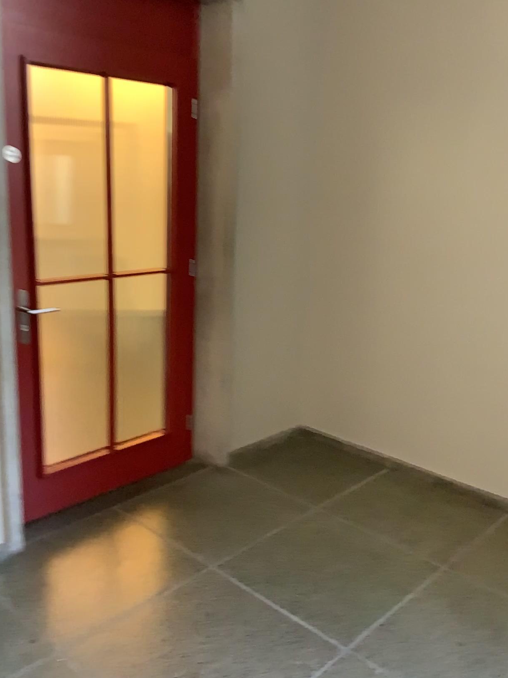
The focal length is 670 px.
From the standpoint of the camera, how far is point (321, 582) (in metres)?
2.69

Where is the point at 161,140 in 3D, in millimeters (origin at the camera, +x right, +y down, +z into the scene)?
(-447, -960, 3219)

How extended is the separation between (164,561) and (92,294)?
1229mm

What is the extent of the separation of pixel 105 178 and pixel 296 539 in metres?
1.83

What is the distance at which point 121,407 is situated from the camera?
3.35 m

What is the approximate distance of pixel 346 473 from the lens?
368 centimetres

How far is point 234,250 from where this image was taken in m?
3.50

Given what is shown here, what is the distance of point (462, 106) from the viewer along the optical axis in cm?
320

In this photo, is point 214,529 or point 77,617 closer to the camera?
point 77,617

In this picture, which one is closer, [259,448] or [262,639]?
[262,639]

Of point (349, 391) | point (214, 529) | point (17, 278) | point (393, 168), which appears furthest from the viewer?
point (349, 391)

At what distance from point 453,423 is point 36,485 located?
6.89 ft

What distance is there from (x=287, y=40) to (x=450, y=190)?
116 cm

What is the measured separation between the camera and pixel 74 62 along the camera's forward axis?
2737mm

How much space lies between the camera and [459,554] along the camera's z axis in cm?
292

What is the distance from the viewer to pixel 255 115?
3.42m

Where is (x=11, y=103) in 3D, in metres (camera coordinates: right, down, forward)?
(-0.94, -0.92, 2.58)

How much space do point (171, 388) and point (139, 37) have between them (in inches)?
67.7

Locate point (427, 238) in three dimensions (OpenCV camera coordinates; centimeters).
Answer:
(90, -52, 344)

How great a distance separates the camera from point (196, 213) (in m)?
3.40

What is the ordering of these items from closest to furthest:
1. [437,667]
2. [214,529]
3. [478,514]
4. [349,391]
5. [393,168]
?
[437,667] → [214,529] → [478,514] → [393,168] → [349,391]

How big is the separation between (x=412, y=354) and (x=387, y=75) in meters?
1.46

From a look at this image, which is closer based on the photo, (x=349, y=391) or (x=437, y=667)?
(x=437, y=667)
